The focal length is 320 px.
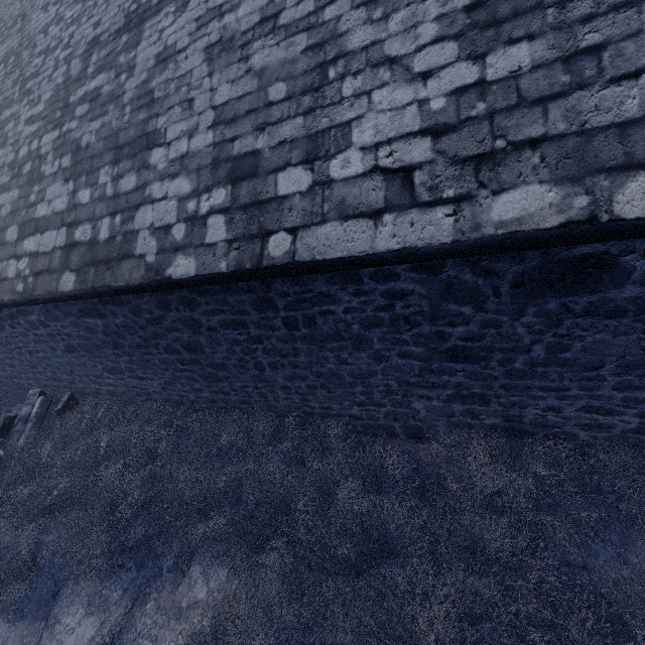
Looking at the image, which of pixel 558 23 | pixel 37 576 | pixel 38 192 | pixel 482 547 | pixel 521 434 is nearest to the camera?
pixel 558 23

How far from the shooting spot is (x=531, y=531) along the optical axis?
10.0ft

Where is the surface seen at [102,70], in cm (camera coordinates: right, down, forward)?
(-321, -368, 470)

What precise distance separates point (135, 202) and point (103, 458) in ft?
13.0

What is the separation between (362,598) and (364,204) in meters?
3.41

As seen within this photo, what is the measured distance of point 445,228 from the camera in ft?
7.58

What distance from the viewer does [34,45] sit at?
6.06 metres

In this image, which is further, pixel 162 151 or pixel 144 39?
pixel 144 39

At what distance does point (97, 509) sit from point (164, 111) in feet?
17.1

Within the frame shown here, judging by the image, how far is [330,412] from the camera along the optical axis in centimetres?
445

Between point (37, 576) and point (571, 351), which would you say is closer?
point (571, 351)

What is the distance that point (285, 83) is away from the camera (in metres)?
3.14

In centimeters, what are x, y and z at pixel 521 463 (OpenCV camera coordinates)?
(209, 148, 339)

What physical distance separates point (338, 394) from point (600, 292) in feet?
9.17

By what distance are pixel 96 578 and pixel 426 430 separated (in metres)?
4.43

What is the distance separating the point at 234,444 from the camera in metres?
4.80

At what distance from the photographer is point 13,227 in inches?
199

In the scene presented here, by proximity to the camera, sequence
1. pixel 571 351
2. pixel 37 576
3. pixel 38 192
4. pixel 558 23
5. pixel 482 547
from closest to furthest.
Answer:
pixel 558 23 < pixel 571 351 < pixel 482 547 < pixel 37 576 < pixel 38 192

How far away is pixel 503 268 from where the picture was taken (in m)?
2.49

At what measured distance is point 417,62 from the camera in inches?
102

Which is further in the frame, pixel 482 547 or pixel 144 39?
pixel 144 39

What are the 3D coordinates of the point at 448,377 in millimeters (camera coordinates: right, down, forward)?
(1323, 574, 3373)

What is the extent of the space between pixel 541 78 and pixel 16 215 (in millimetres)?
6908
